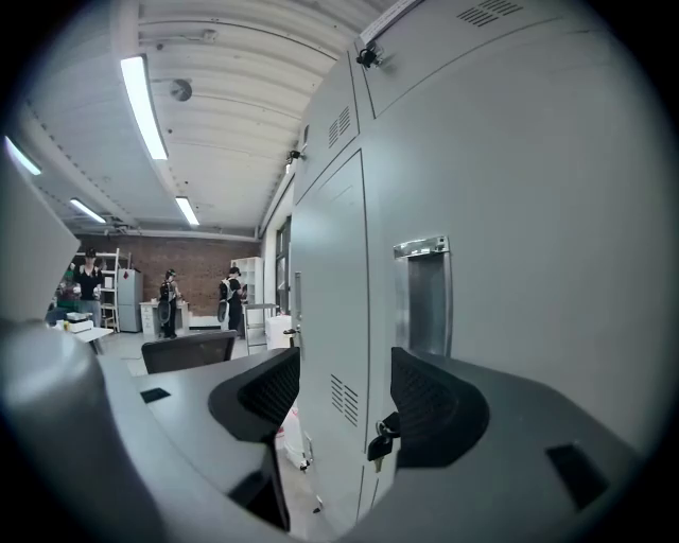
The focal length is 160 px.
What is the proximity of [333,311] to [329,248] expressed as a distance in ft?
0.307

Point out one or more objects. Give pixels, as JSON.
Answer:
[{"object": "key", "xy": [378, 444]}]

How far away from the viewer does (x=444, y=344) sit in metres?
0.098

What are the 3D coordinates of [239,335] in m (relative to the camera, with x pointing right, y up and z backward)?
(-2.263, -1.432, -3.145)

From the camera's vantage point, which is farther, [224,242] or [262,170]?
[224,242]

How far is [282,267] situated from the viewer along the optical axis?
3.530 metres

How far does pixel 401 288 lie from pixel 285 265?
3.238m

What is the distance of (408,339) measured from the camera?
0.124 meters

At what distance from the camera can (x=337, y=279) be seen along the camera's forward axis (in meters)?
0.220

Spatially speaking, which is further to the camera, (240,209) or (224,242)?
(224,242)

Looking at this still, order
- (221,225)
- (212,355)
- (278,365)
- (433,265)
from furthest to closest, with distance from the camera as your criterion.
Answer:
(221,225) > (212,355) > (433,265) > (278,365)

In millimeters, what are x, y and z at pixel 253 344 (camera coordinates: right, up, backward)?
(-1734, -1442, -2836)

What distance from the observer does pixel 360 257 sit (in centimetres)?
18.2

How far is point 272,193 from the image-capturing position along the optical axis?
2.751 m

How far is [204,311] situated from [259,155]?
4.002 m

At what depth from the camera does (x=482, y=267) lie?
0.080 metres

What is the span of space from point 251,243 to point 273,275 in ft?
4.474

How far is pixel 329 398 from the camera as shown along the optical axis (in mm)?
234
